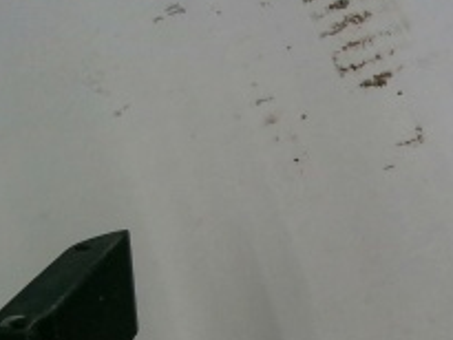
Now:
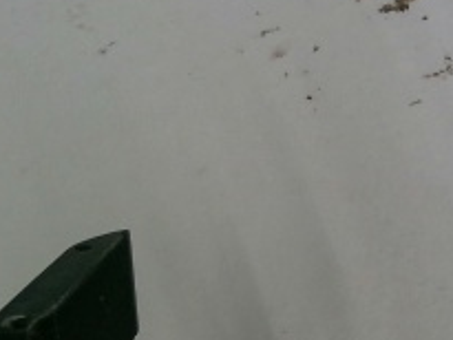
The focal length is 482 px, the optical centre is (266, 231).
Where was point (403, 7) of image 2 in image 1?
[381, 83]
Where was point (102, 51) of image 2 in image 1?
[117, 113]
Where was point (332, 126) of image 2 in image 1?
[316, 186]
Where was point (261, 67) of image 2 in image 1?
[256, 131]
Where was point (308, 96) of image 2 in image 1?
[295, 158]
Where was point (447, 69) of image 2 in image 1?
[418, 138]
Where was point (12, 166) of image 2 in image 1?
[33, 212]
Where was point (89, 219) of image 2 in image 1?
hidden
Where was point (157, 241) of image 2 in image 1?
[159, 283]
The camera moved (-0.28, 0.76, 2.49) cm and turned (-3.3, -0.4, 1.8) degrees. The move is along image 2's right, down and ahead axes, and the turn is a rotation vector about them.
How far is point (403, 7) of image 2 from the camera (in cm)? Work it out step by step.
Same point in image 1: (381, 83)
Lens distortion: small
Corrected for the turn = (381, 83) rotated by (3.3, 0.4, -1.8) degrees = (382, 48)
Shift in y = 48 - 7 = 41 px
Pixels from centre = 48 - 231 = -183 px
Depth = (focal length × move down - pixels from centre × move ahead) / shift = (482 × 0.76 - (-183) × 2.49) / 41 = (366.32 - (-455.67)) / 41 = 821.99 / 41 = 20.0 cm
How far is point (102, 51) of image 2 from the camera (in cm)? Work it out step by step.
Same point in image 1: (117, 113)
Lens distortion: small
Corrected for the turn = (117, 113) rotated by (3.3, 0.4, -1.8) degrees = (114, 88)
Shift in y = 88 - 51 = 37 px
Pixels from centre = 88 - 231 = -143 px
Depth = (focal length × move down - pixels from centre × move ahead) / shift = (482 × 0.76 - (-143) × 2.49) / 37 = (366.32 - (-356.07)) / 37 = 722.39 / 37 = 19.5 cm
